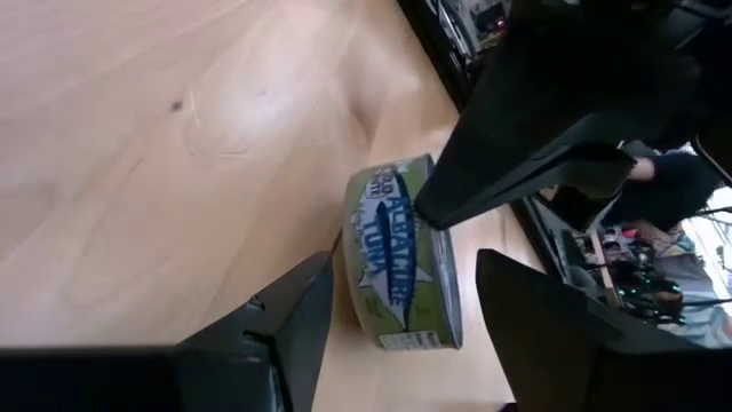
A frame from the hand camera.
the green-labelled tuna tin at (400,259) distance (gripper tips):
1.6cm.
